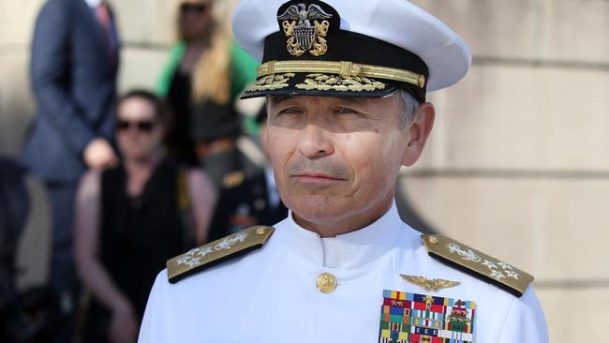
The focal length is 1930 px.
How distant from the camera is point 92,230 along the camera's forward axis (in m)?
10.1

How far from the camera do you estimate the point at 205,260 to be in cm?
483

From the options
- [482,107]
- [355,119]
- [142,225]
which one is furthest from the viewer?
[482,107]

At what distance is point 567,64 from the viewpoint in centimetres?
1232

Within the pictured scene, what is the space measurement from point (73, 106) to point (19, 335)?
1830 mm

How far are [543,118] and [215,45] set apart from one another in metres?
2.22

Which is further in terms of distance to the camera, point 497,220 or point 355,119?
point 497,220

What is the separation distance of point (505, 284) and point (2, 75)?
7.83 meters

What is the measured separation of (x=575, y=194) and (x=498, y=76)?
3.38ft

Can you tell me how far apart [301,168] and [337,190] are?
97 mm

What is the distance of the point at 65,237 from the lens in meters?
11.5

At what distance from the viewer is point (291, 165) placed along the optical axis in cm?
427

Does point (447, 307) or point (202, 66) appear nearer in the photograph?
point (447, 307)

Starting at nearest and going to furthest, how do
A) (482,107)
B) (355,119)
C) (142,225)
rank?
1. (355,119)
2. (142,225)
3. (482,107)

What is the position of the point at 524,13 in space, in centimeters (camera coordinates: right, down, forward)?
(137, -98, 1203)

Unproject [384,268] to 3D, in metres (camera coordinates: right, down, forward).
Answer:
(0.19, 0.23, 4.64)

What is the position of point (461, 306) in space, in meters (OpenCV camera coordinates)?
(0.37, 0.32, 4.50)

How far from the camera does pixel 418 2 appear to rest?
11.6 meters

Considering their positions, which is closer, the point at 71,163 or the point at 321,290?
the point at 321,290

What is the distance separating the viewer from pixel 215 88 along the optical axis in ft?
37.6

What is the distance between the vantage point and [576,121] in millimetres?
12398

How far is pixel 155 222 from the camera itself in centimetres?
984

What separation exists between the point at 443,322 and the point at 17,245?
7043mm
